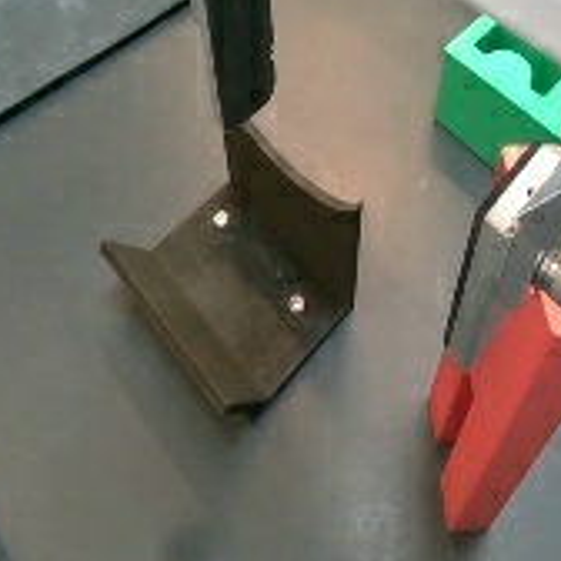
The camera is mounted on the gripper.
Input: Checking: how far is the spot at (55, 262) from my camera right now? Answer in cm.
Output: Approx. 37.2cm.
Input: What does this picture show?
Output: A dark, angled holder with two shiny screws sits on a grey surface, with red-tipped gripper fingers at the right and a green block behind.
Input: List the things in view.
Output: There is a dark holder with two screws, a black upright piece, a green block with a cutout, red and metallic gripper parts, and a grey surface.
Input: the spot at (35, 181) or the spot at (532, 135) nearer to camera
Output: The spot at (532, 135).
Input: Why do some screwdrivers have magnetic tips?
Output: A magnetic tip holds a steel screw in place so it is less likely to fall while being driven.
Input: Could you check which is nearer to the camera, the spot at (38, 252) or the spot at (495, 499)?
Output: The spot at (495, 499).
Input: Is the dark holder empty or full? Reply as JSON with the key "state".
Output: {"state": "empty"}
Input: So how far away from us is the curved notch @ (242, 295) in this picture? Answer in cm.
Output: Approx. 34.1cm.
